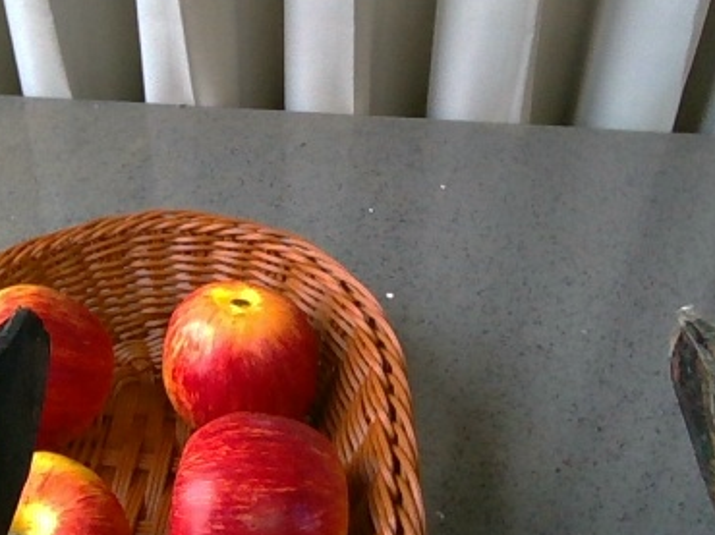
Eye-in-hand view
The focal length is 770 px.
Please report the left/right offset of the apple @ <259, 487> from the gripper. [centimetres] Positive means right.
-1.7
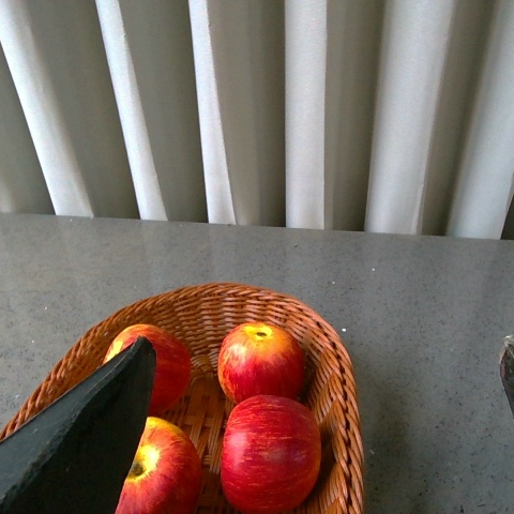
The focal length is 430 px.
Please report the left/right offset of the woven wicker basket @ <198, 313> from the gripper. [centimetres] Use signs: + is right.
-9.6
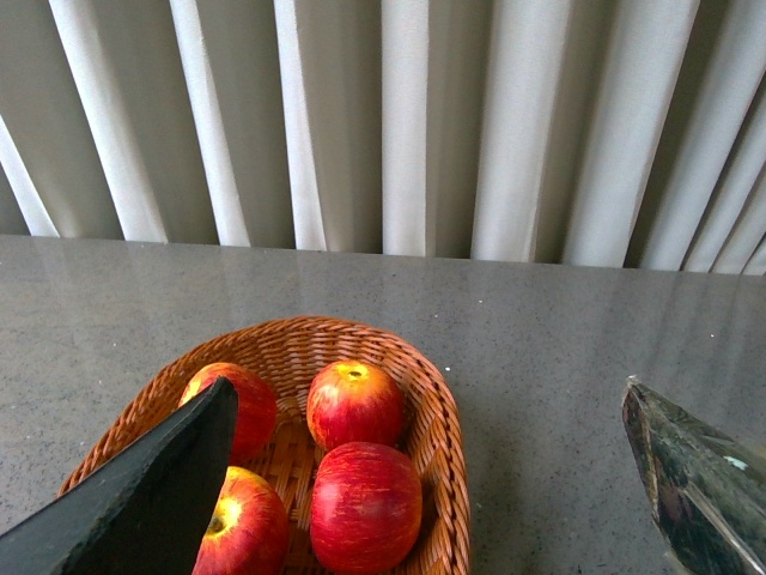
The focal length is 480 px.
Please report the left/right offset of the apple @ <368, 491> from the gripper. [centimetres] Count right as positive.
-1.7
